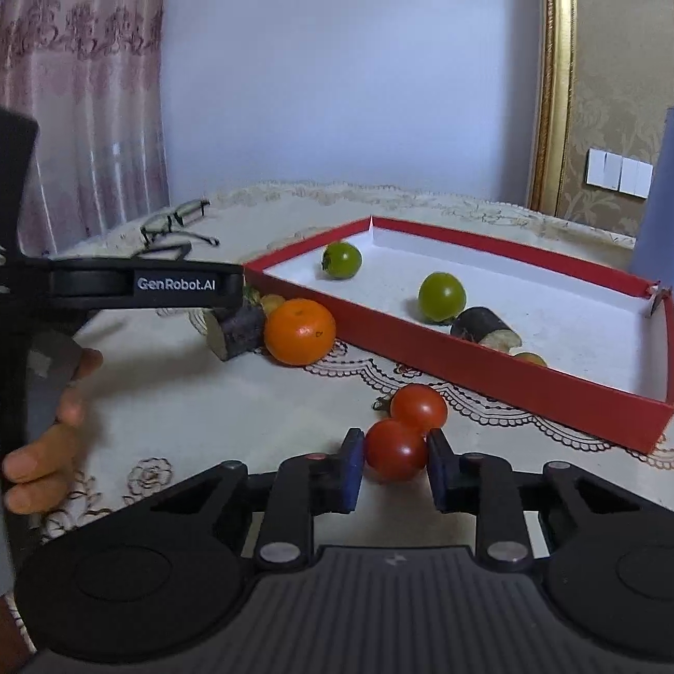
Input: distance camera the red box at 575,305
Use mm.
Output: ~317mm
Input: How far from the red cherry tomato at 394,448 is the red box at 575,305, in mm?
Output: ~256mm
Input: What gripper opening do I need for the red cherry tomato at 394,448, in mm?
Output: ~20mm
